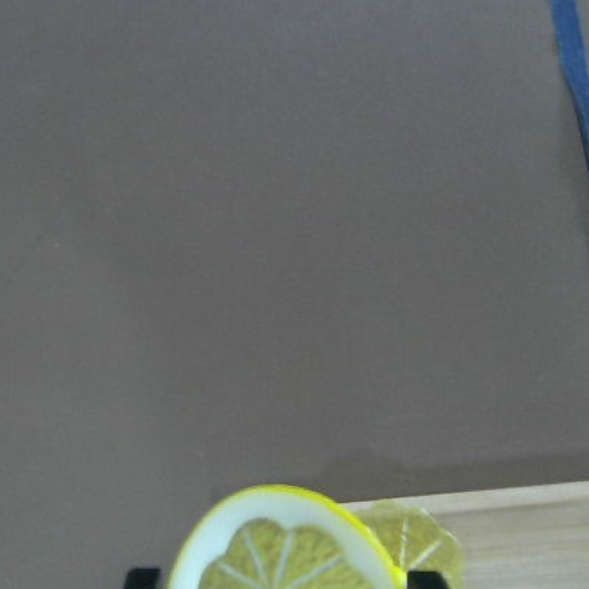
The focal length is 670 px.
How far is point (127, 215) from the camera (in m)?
0.29
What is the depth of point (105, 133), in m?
0.29
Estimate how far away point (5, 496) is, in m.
0.29
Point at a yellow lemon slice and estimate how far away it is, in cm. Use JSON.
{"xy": [272, 537], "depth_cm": 14.9}
